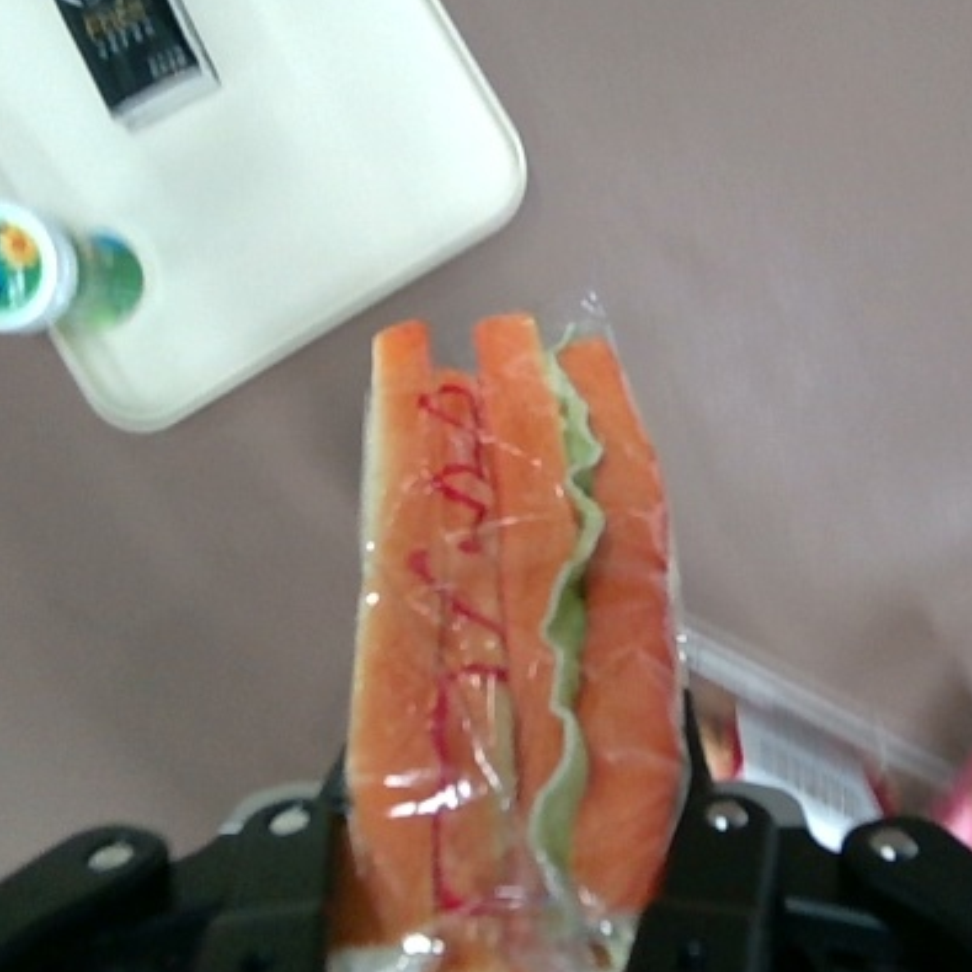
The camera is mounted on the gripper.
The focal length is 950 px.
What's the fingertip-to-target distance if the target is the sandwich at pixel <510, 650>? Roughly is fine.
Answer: It measures 4cm.
